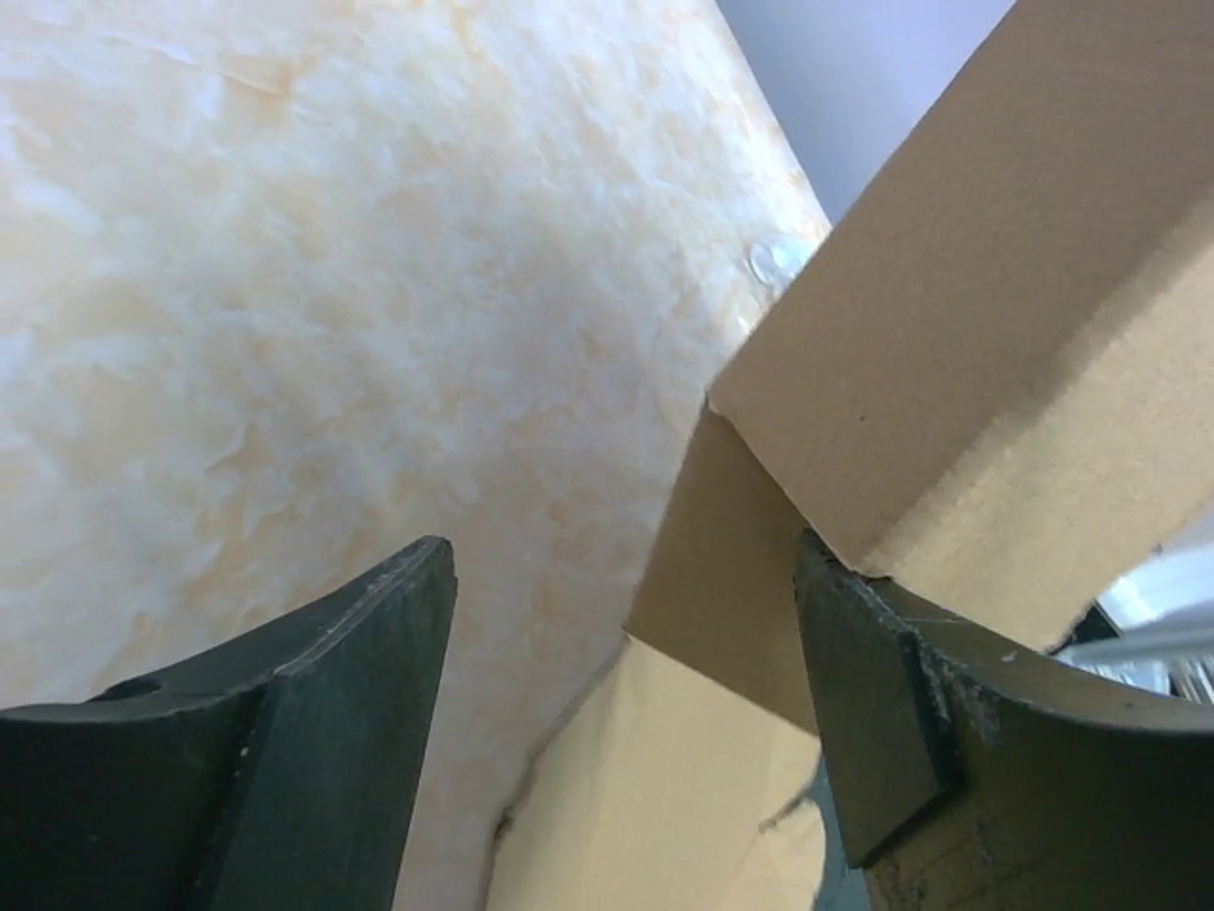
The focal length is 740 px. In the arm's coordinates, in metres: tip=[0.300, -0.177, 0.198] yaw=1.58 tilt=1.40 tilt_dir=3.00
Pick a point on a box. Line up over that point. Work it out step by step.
Box: at (972, 397)
Spot straight below the gripper: (293, 676)
Gap right in the image ≈ 0.018 m
Gap up in the image ≈ 0.013 m
Image right, in the arm's axes = (cos(yaw), sin(yaw)) = (cos(1.58), sin(1.58)) = (-0.009, 1.000)
Image up, in the arm's axes = (-sin(yaw), cos(yaw)) = (-1.000, -0.009)
Move = gap right × image right + gap up × image up = 0.018 × (-0.009, 1.000) + 0.013 × (-1.000, -0.009) = (-0.013, 0.018) m
New position = tip + move = (0.300, -0.177) + (-0.013, 0.018) = (0.287, -0.159) m
Distance to move = √((-0.013)² + 0.018²) = 0.022 m
Lined up already (within 0.02 m)? 0.022 ≥ 0.02, so no
